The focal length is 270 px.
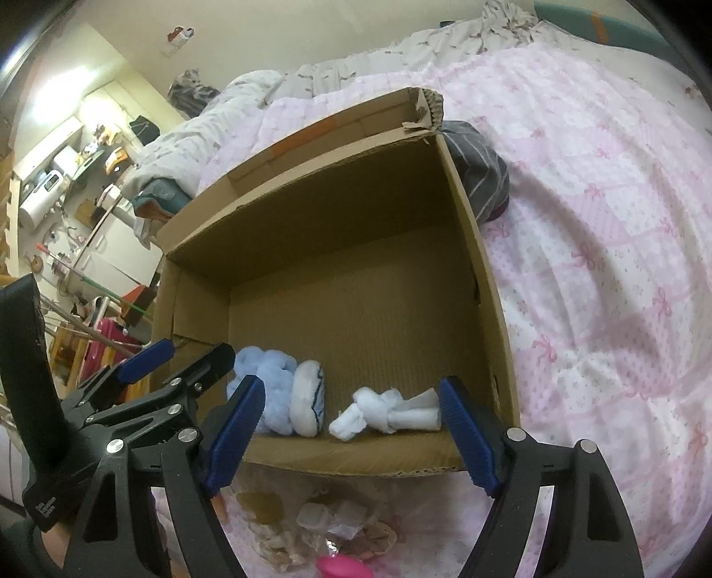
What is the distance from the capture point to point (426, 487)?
0.503ft

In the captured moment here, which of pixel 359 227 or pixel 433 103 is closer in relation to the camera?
pixel 433 103

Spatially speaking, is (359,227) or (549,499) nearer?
(549,499)

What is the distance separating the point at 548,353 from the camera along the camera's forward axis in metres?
0.168

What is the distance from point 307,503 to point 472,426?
0.153 metres

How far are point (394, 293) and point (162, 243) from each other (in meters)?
0.251

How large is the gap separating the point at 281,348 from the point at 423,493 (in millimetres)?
188

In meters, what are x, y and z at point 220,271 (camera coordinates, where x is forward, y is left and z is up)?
(0.284, 0.151, 0.042)

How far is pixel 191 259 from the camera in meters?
0.251

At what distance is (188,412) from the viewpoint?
10.0cm

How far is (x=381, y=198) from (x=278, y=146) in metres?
0.220

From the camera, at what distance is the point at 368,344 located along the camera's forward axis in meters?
0.229

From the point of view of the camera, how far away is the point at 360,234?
0.809 ft

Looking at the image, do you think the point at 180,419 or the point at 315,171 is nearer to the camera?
the point at 180,419

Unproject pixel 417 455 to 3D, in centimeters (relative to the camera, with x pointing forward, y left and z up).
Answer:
(12.3, -3.3, -7.6)

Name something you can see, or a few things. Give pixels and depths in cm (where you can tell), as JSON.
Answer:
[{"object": "dark striped garment", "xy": [478, 173], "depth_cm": 20.0}, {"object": "bedspread", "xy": [600, 266]}, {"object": "open cardboard box", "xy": [338, 213], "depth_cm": 21.5}]

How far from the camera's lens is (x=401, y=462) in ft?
0.387

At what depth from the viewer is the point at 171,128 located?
2240 millimetres
